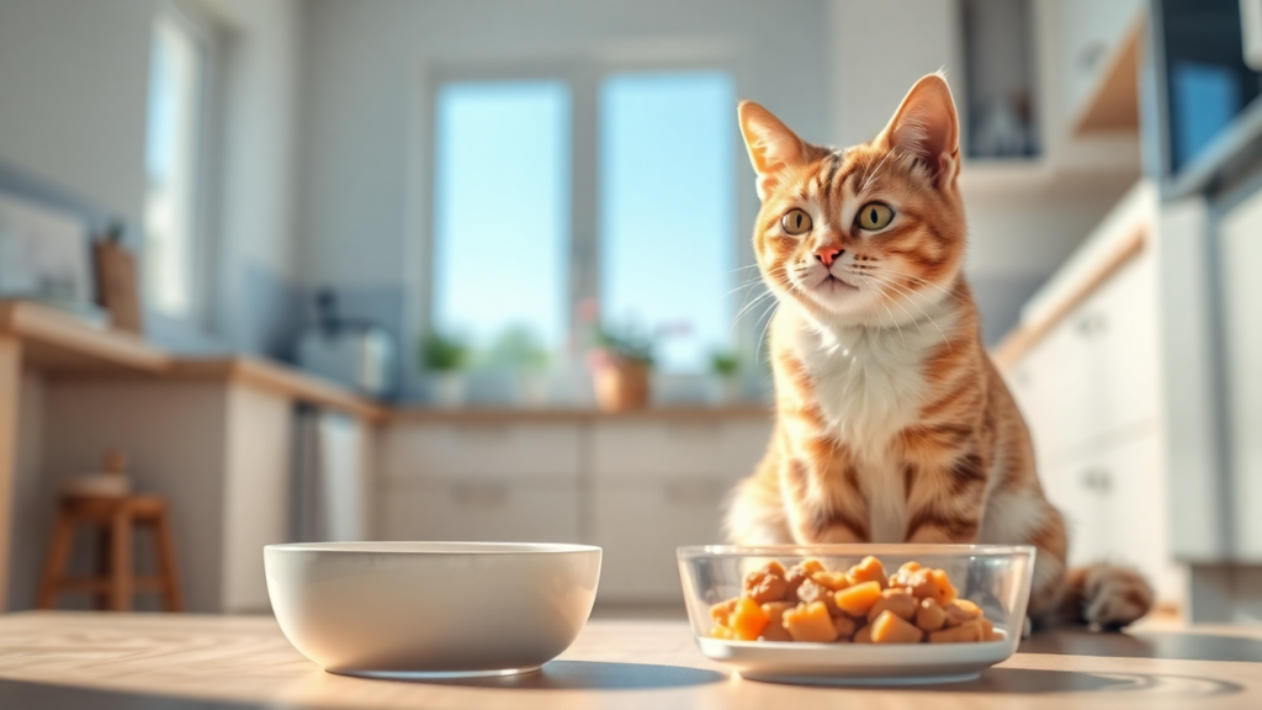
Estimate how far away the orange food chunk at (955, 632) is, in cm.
56.8
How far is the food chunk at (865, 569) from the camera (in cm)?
59.9
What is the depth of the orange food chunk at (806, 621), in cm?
56.8
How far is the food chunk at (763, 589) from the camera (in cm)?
60.2
